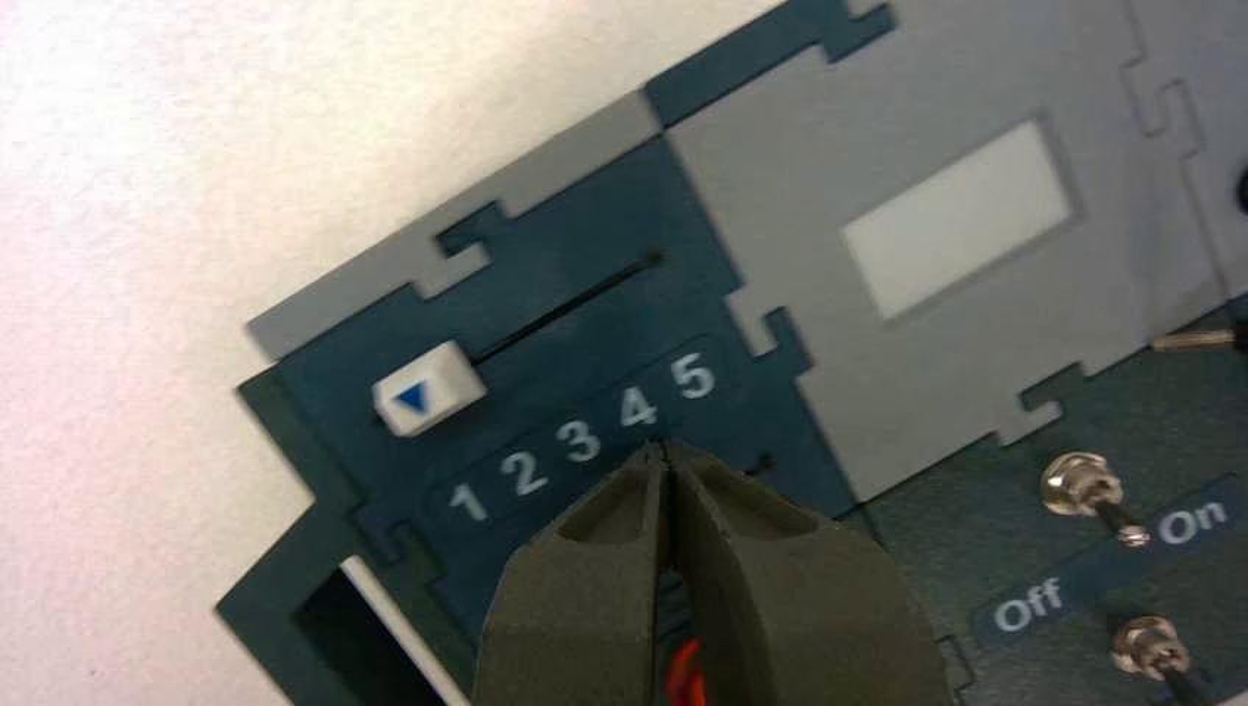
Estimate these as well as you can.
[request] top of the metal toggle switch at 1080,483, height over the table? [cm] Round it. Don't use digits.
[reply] Eleven centimetres.
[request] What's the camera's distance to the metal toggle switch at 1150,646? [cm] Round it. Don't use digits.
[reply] Sixteen centimetres.
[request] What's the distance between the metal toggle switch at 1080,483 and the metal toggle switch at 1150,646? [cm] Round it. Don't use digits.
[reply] Five centimetres.
